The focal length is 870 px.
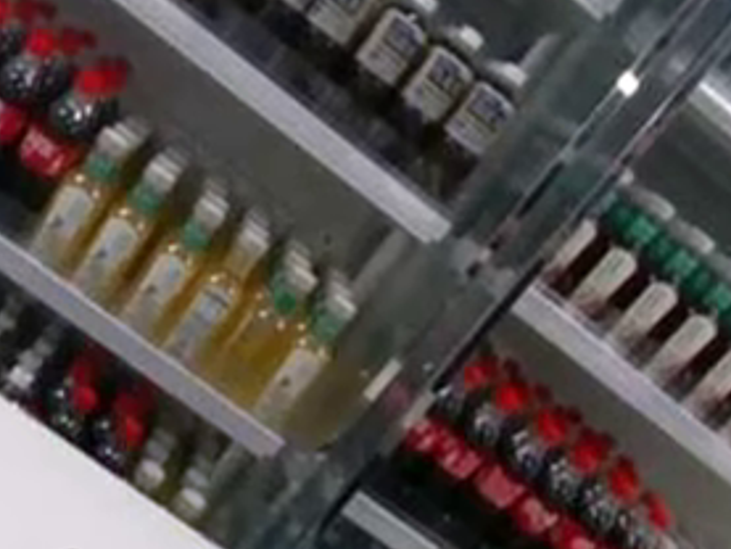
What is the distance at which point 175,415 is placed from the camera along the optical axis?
1320 millimetres

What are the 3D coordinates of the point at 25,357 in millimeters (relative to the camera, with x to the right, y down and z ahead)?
(-475, 114, 1149)

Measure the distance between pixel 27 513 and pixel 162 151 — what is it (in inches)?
31.16

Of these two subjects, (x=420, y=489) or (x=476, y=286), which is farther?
(x=420, y=489)

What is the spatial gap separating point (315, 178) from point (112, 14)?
15.95 inches

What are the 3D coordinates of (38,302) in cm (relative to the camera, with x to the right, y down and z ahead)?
(-50.0, 4.0, 126.7)

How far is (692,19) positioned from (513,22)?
345 mm

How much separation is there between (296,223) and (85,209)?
17.41 inches

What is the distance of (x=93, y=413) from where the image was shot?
3.806 ft

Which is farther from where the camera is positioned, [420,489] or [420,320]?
[420,489]

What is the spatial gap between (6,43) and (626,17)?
2.450ft

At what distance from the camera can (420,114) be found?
1.16 metres

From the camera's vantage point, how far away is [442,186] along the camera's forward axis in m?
1.18

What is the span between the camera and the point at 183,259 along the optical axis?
3.635 ft

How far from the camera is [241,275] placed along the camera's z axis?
1.13 m

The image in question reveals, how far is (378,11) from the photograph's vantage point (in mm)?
1131

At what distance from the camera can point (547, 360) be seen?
1.54 metres

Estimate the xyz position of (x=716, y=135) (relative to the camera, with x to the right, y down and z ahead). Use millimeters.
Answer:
(464, -182, 1284)

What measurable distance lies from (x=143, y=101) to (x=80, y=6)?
17.0 cm

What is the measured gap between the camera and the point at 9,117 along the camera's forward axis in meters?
1.04

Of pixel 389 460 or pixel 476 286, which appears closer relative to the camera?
pixel 476 286
